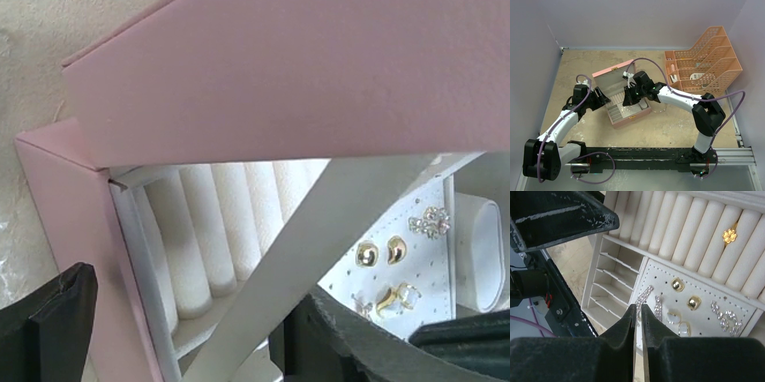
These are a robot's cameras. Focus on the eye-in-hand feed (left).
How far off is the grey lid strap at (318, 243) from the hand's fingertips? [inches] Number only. 3.2
